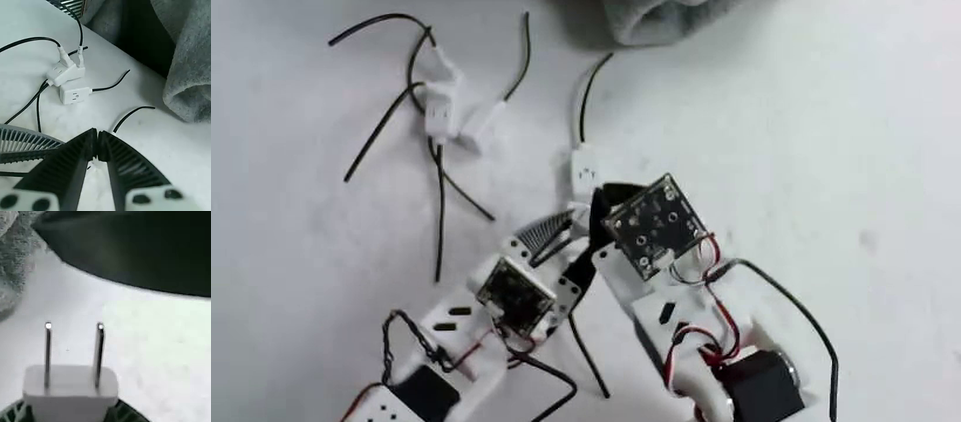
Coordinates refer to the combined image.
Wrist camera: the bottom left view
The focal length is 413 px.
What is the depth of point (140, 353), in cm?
32.0
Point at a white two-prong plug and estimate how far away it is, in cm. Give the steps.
Pixel: (69, 384)
Edges: (31, 406), (110, 406)
Apparent size = 110 − 31 = 79 px
True size ≈ 2.3 cm
Distance from the camera = focal length × true size / apparent size = 413 × 2.3 / 79 = 12.0 cm
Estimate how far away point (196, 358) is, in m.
0.31
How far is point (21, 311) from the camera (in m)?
0.39
